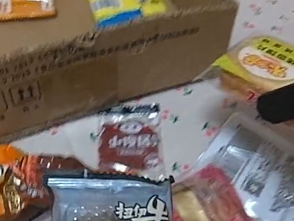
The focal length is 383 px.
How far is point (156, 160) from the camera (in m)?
0.267
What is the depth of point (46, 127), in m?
0.284
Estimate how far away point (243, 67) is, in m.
0.213
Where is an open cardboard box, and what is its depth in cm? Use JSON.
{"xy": [67, 73], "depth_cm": 24.7}
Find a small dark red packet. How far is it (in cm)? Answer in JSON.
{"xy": [131, 143], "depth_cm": 27.3}
